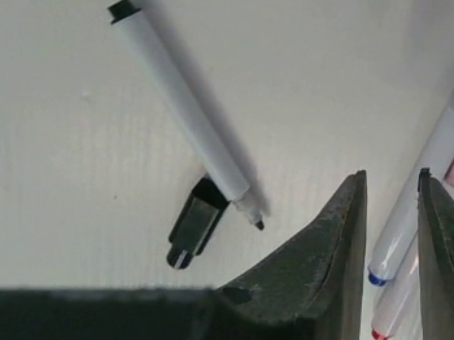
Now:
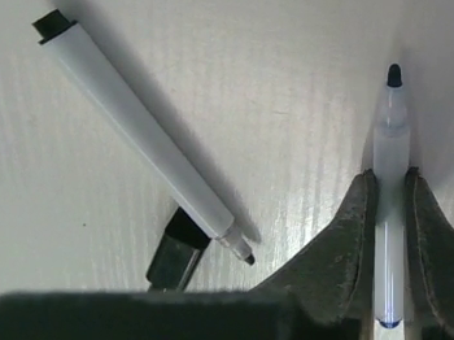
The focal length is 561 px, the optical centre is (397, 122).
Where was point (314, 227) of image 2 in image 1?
[317, 194]
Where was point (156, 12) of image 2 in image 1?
[205, 3]
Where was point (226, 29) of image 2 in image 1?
[259, 17]
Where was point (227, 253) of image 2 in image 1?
[241, 217]
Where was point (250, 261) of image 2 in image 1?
[260, 226]
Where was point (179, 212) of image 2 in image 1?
[205, 176]
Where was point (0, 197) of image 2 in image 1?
[46, 170]
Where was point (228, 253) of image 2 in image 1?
[242, 217]
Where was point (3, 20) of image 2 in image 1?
[80, 9]
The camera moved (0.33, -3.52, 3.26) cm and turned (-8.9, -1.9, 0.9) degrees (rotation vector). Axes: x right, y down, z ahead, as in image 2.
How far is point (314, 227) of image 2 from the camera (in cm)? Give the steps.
Match in image 1: (317, 194)
Lens distortion: small
Corrected for the turn = (317, 194) rotated by (8.9, 1.9, -0.9) degrees = (337, 107)
Parallax in y = 107 - 227 = -120 px
Pixels from centre = 107 - 122 = -15 px
Depth = (focal length * move down - pixels from centre * move ahead) / parallax = (561 * (-3.52) - (-15) * 3.26) / (-120) = (-1974.72 - (-48.9)) / (-120) = -1925.82 / (-120) = 16.0 cm
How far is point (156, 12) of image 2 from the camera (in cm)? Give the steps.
Match in image 1: (205, 3)
Lens distortion: small
Corrected for the turn = (205, 3) rotated by (8.9, 1.9, -0.9) degrees = (215, -87)
Parallax in y = -87 - 12 = -99 px
Pixels from centre = -87 - 122 = -209 px
Depth = (focal length * move down - pixels from centre * move ahead) / parallax = (561 * (-3.52) - (-209) * 3.26) / (-99) = (-1974.72 - (-681.34)) / (-99) = -1293.38 / (-99) = 13.1 cm
